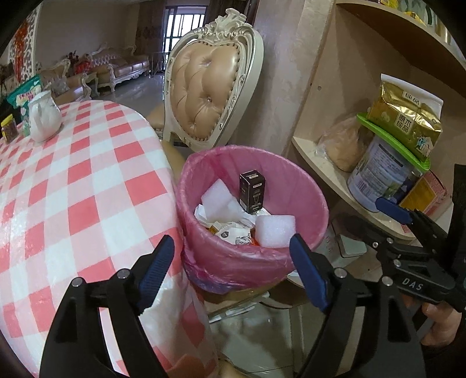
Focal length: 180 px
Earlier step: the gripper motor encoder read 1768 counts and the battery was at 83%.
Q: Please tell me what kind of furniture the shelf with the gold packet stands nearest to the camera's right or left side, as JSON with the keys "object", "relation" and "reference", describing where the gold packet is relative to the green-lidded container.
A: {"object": "gold packet", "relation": "on", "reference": "green-lidded container"}
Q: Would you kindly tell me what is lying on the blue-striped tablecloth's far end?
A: The tablecloth is not blue-striped; it has a pink and white checked pattern.
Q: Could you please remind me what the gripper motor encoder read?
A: 1768 counts
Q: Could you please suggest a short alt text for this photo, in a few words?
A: Gripper view of a dining area
Q: The black carton near x=252, y=195 — depth? (Unit: centimetres) Answer in a sentence.
A: I'd say 36.7 centimeters.
Q: Can you estimate how wide the black carton near x=252, y=195 actually is? (Unit: centimetres) Answer in a sentence.
A: My estimate is 5.3 centimeters.
